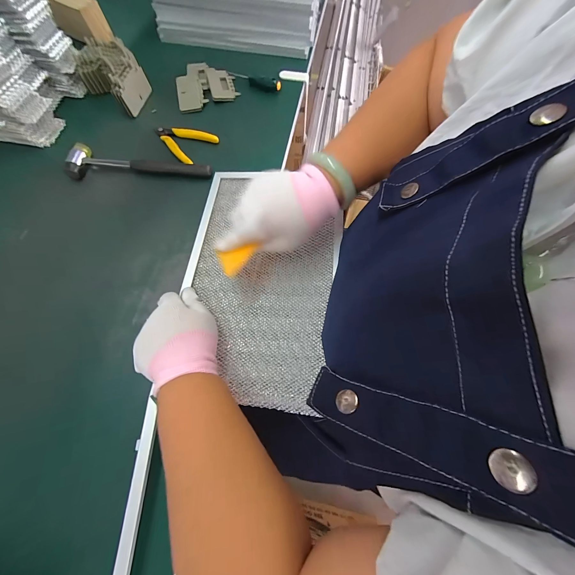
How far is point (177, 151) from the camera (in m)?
0.440
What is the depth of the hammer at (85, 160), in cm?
42.2
